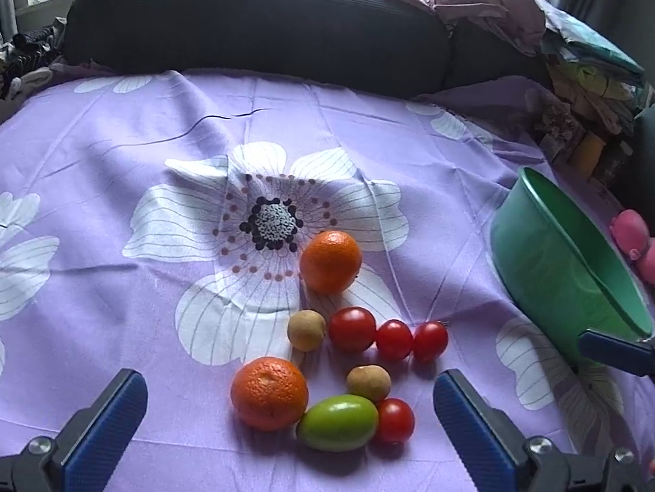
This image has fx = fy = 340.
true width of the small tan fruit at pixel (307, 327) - 2.4 centimetres
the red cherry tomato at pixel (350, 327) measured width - 3.1 centimetres
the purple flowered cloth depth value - 23.7 centimetres
